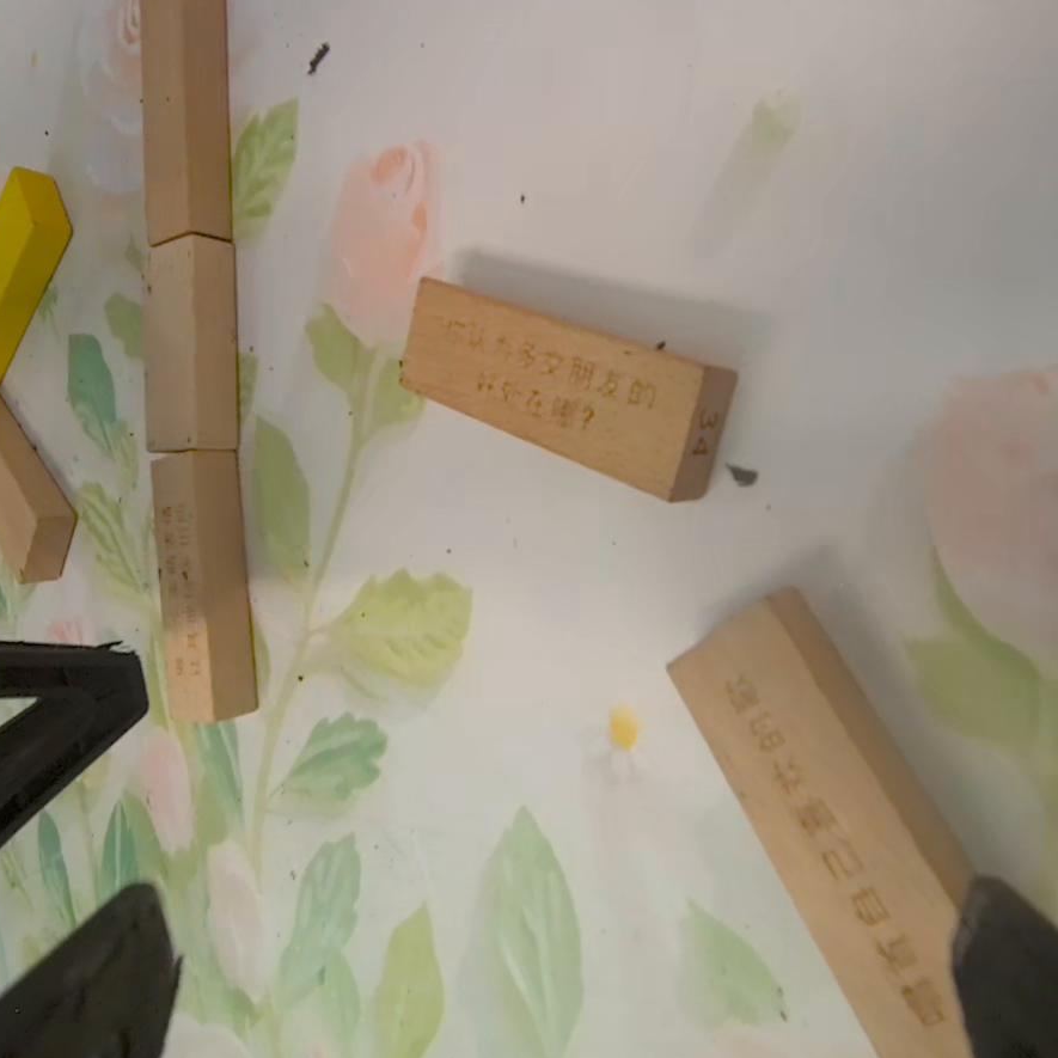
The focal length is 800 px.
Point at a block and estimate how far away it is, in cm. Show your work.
Pixel: (870, 861)
Edge pixels: (793, 899), (940, 818)
Size in pixels = sqrt((940 - 793)^2 + (899 - 818)^2) = 168 px
Real size: about 2.7 cm
Distance from the camera = focal length * real size / size in pixels = 800 * 2.7 / 168 = 12.9 cm
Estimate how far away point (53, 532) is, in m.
0.307
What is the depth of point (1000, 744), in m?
0.131
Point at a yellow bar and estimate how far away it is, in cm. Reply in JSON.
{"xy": [25, 244], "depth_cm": 30.6}
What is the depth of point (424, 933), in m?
0.206
